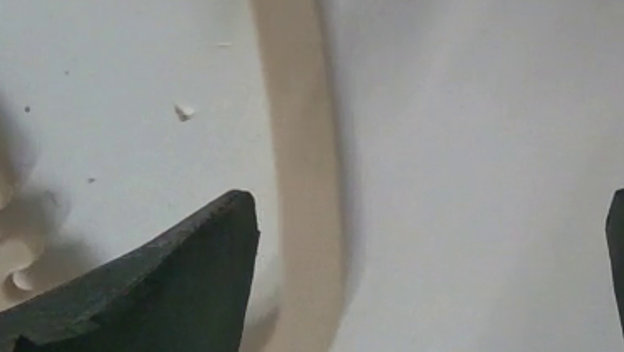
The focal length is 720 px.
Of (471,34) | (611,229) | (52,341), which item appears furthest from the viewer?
(471,34)

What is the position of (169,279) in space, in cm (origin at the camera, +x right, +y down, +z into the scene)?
(-1.9, 1.4, 10.5)

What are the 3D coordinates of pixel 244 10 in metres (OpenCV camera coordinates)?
(-0.016, -0.040, 0.177)

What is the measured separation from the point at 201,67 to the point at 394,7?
0.05 m

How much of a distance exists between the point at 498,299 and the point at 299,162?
6.9cm

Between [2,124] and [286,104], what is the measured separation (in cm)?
6.6

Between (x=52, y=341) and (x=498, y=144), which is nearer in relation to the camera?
(x=52, y=341)

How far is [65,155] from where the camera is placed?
18.7 centimetres

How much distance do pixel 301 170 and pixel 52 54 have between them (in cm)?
6.4

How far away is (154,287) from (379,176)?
0.10m

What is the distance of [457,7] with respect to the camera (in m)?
0.18

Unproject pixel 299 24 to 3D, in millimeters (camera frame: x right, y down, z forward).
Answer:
(-3, -37, 176)

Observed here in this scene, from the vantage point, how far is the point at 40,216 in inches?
7.46

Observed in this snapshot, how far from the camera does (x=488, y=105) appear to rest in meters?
0.18

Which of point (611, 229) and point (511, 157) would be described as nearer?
point (611, 229)

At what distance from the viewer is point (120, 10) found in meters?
0.18

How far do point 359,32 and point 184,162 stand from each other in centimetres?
5.4

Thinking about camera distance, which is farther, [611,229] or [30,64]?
[30,64]

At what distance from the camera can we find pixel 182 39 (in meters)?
0.18

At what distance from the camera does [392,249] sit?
196mm

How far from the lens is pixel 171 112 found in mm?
184

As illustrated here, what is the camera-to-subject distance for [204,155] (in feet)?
0.61

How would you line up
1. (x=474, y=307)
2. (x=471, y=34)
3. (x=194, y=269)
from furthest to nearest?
(x=474, y=307) → (x=471, y=34) → (x=194, y=269)
